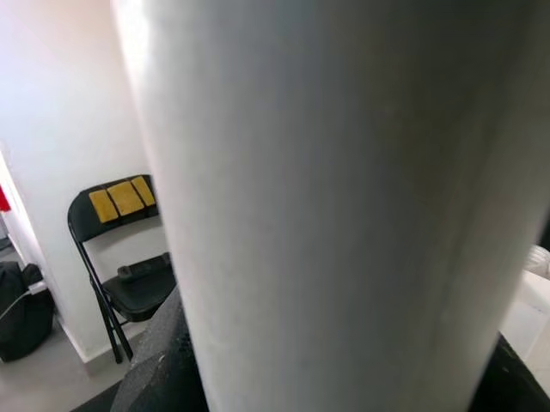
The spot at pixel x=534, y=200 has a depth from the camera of 0.052 m.
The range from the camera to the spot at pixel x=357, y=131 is 0.043 m.
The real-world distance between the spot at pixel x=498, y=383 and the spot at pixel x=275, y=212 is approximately 0.053 m.
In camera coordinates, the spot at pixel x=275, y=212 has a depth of 0.048 m.
